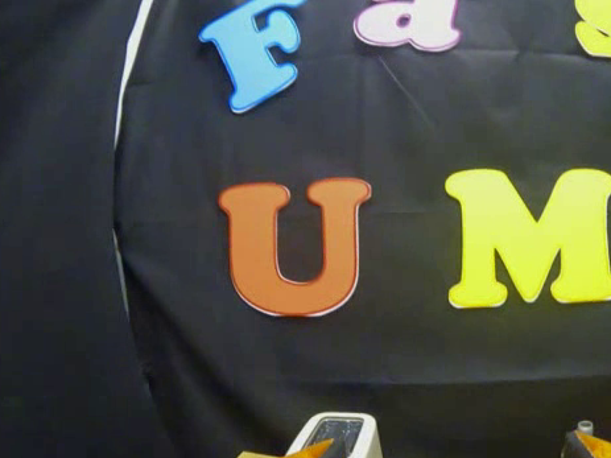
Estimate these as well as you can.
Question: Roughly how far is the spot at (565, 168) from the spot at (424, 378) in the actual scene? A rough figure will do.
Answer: roughly 0.50 metres

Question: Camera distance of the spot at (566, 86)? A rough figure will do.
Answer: roughly 0.62 metres

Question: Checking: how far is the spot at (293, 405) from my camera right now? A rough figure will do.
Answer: roughly 0.76 metres

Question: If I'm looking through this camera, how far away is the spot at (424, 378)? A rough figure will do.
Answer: roughly 0.69 metres

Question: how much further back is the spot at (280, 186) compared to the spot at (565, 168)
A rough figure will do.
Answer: roughly 0.16 metres

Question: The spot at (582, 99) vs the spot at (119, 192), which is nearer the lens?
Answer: the spot at (582, 99)

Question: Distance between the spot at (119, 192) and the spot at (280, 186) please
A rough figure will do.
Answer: roughly 0.37 metres

